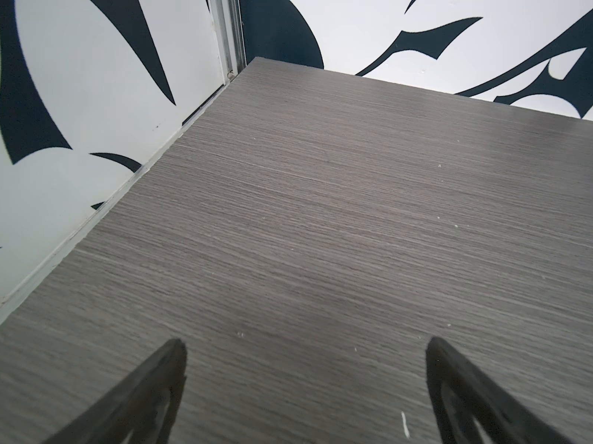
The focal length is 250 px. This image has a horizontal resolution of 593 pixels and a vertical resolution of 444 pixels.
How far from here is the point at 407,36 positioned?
35.2cm

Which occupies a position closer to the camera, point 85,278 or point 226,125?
point 85,278

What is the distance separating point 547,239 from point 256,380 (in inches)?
10.18

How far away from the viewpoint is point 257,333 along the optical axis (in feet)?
0.529

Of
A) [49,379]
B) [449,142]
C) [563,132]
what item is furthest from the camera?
[563,132]

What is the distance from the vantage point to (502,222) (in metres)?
0.221

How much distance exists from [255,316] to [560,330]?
20.4 centimetres

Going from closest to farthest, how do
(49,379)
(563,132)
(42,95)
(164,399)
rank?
(164,399) < (49,379) < (42,95) < (563,132)

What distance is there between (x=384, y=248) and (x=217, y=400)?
0.486 feet

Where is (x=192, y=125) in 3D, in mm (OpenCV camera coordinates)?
(-125, -110, 300)

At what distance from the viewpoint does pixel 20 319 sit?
0.543ft

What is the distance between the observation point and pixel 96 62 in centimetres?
24.1

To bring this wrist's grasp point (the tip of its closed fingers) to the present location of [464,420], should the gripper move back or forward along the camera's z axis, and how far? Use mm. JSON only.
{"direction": "back", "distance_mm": 17}

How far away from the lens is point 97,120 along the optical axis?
0.253m

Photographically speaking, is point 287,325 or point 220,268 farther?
point 220,268

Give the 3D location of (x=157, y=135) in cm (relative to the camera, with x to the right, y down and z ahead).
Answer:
(-18.2, -10.7, 32.6)

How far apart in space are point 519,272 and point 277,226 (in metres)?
0.193

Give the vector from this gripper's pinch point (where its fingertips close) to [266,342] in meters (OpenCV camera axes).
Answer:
(-0.019, 0.022, 0.063)

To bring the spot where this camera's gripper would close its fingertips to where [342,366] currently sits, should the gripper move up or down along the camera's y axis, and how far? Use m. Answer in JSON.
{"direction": "down", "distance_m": 0.033}

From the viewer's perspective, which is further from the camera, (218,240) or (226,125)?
(226,125)

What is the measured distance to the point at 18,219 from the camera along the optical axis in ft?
0.662

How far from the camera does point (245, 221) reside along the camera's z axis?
0.214m

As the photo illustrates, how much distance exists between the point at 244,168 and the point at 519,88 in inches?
16.23

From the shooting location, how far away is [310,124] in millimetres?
308

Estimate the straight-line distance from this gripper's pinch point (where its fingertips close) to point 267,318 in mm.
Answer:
75

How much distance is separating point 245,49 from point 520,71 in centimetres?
42.4

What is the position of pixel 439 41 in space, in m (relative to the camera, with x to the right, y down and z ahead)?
(0.206, -0.243, 0.346)
